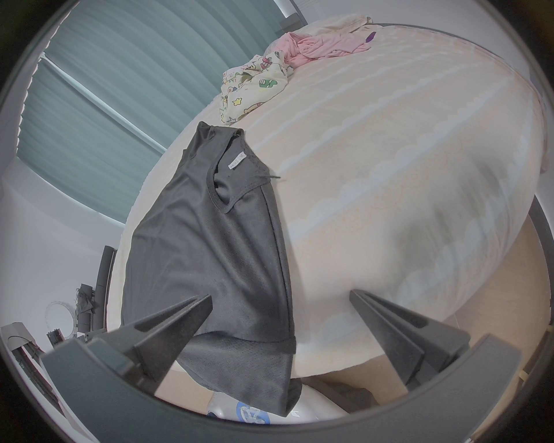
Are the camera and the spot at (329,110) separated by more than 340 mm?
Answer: no
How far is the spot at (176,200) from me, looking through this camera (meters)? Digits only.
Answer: 0.272
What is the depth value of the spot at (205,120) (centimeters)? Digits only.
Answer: 56.3
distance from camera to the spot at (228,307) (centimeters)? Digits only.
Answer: 11.9
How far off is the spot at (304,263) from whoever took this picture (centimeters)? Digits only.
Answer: 10.5
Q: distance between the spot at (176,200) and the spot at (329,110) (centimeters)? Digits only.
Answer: 31.3
